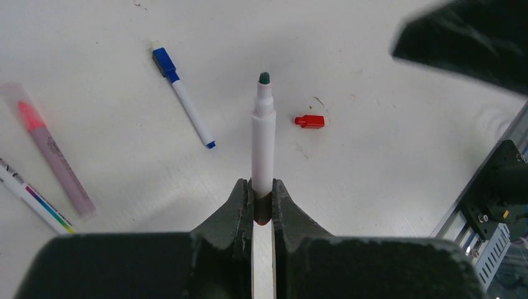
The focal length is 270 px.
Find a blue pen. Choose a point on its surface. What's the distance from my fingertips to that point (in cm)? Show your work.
Where the fingertips would meet: at (264, 185), depth ≈ 14.9 cm
Blue pen: at (160, 56), depth ≈ 24.8 cm
Forward = object depth - fingertip depth = 24.8 - 14.9 = 9.9 cm
Right of the fingertips ≈ -9.7 cm
Down from the fingertips ≈ -10.6 cm
Total distance = sqrt(forward^2 + right^2 + down^2) = sqrt(9.9^2 + (-9.7)^2 + (-10.6)^2) = 17.4 cm
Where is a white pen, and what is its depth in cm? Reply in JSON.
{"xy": [39, 204], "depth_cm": 19.5}
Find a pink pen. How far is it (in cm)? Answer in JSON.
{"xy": [14, 91], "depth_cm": 20.7}
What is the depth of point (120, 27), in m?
0.250
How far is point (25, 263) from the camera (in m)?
0.192
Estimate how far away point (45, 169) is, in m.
0.206
